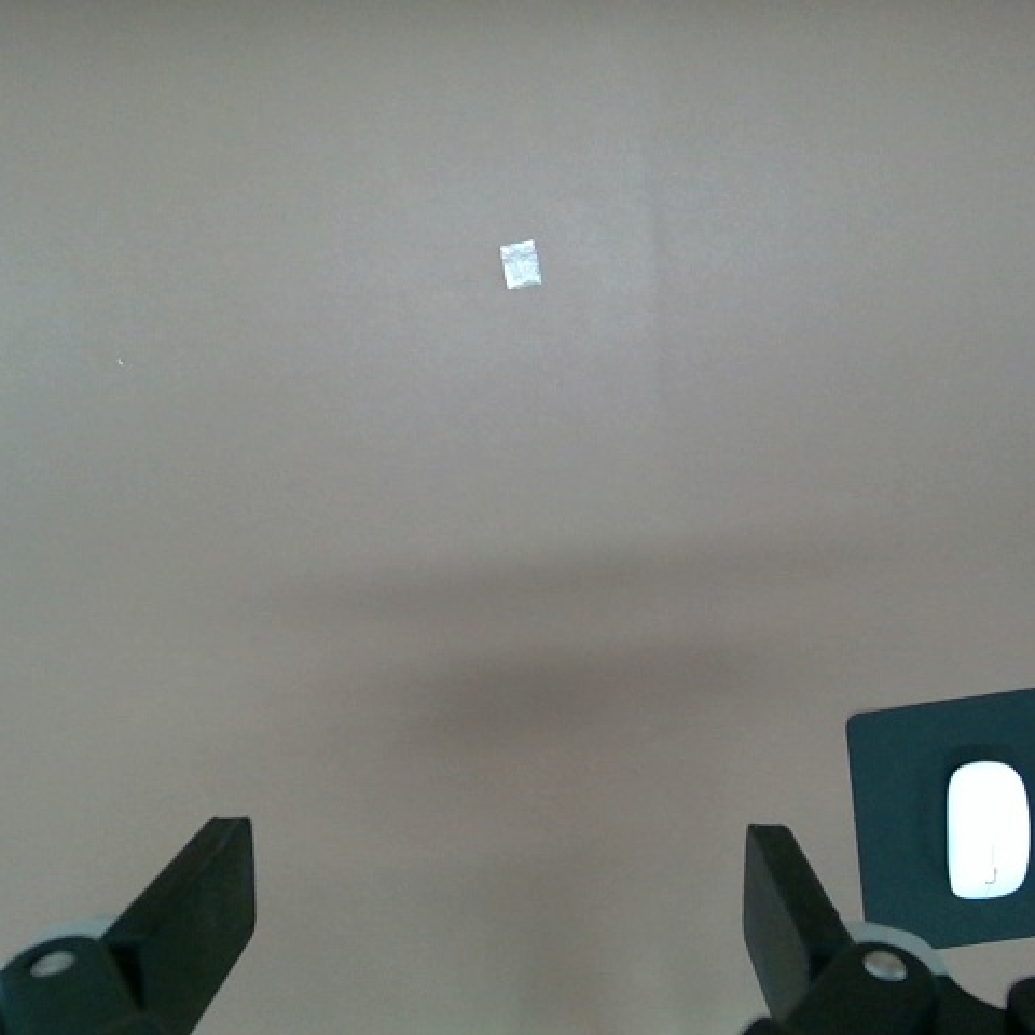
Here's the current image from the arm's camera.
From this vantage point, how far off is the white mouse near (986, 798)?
approx. 62.3 cm
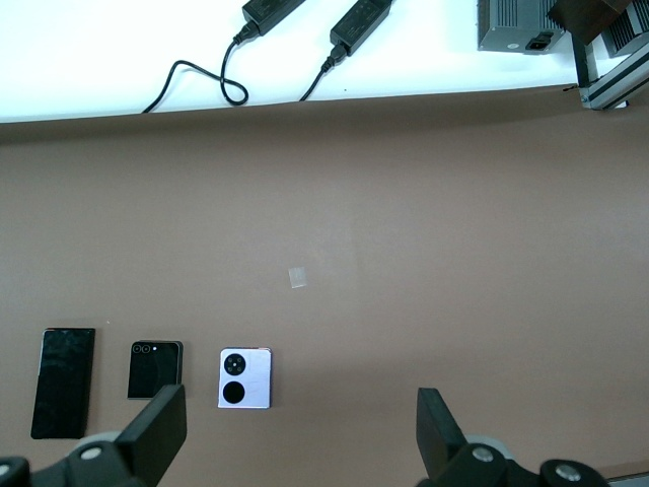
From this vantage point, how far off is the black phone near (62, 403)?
approx. 57.0 cm
